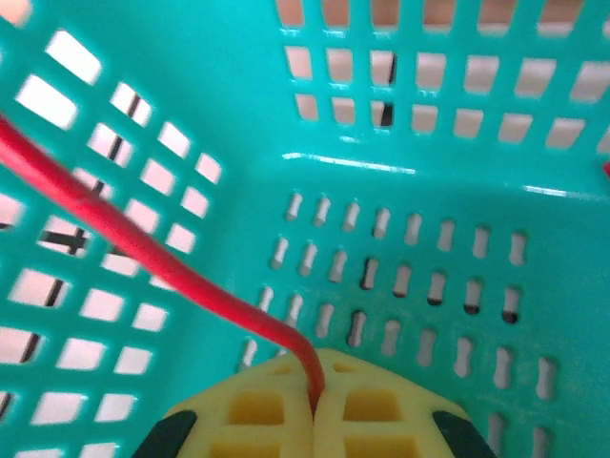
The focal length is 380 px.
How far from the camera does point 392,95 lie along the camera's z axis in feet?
0.306

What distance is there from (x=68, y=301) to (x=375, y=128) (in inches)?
3.40

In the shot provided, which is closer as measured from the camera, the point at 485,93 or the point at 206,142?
the point at 485,93

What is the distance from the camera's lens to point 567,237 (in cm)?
9.3

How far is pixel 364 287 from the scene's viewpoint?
102 mm

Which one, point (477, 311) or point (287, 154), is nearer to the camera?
point (477, 311)

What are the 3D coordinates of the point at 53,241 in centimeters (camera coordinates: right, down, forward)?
(-8.8, 0.3, 13.0)

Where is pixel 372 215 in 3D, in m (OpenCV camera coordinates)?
(0.019, -0.005, 0.107)

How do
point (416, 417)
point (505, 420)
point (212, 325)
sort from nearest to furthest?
point (416, 417), point (505, 420), point (212, 325)

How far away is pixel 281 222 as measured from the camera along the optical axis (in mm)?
114

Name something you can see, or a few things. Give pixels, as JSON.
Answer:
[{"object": "red cable", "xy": [144, 259]}]

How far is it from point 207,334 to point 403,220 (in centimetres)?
6.5

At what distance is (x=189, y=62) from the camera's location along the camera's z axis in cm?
9.6

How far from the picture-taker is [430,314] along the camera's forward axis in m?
0.095

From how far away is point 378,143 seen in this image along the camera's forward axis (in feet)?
0.350

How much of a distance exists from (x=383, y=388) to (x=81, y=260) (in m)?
0.070

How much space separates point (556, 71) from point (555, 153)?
22 mm

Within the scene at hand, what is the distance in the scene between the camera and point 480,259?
96mm
